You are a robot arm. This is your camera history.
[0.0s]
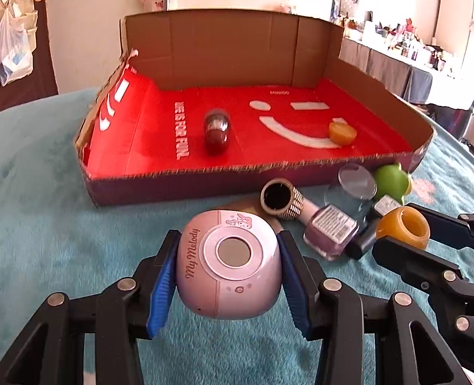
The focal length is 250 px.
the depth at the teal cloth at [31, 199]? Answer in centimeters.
~18.4 cm

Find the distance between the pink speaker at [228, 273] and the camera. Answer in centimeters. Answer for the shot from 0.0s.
~9.3 cm

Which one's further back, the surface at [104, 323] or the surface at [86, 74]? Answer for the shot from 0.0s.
the surface at [86, 74]

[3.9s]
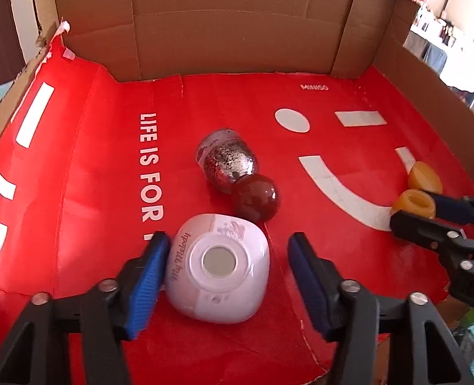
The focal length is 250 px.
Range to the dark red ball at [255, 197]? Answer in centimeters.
~12.5 cm

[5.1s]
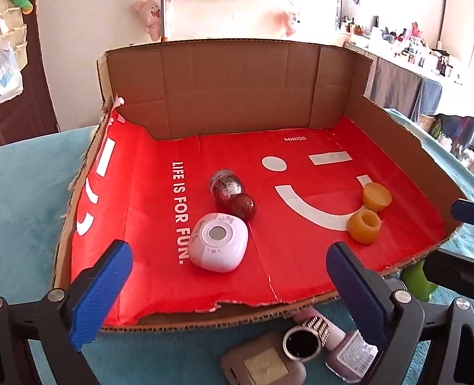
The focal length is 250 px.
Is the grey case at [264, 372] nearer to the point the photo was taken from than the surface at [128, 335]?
yes

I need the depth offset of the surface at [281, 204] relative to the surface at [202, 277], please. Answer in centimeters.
~6.3 cm

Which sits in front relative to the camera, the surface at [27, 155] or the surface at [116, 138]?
the surface at [116, 138]

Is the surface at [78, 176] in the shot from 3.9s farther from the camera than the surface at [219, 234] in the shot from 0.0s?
yes

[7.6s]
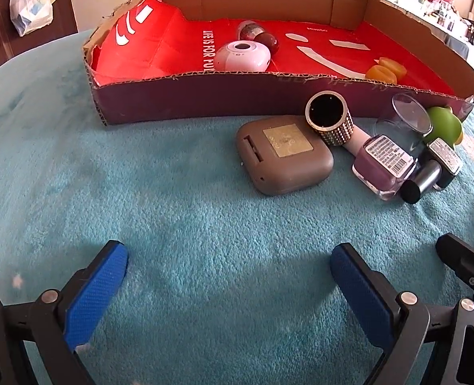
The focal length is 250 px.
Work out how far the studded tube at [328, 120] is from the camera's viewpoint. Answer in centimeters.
~13.2 cm

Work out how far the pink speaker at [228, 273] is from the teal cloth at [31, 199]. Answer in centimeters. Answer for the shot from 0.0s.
~22.4 cm

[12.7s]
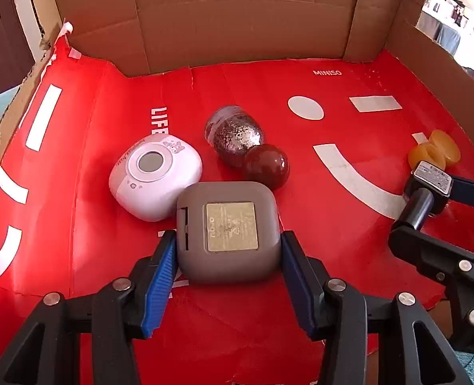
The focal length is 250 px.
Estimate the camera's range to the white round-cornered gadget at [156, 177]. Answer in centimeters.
~12.2 cm

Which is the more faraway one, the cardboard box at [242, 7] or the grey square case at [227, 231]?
the cardboard box

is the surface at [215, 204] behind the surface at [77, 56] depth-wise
no

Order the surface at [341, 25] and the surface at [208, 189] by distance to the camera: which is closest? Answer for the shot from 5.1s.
the surface at [208, 189]

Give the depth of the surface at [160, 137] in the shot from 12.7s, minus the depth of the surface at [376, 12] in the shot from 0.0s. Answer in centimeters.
-113.0 cm

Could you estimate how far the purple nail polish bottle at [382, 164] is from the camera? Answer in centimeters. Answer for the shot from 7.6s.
~12.6 cm

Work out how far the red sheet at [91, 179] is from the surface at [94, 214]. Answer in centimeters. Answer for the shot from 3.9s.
~2.3 cm

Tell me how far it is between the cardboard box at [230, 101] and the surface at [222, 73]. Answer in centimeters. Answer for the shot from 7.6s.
~2.6 cm

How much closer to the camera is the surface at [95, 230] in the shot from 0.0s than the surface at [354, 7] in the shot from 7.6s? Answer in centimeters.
11.8 cm

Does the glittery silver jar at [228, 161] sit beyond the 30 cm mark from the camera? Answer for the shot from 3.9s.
no

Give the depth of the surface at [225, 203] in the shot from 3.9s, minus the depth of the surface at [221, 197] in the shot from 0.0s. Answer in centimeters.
-6.6 cm

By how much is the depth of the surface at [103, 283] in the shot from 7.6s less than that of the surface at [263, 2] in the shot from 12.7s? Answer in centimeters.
8.7 cm

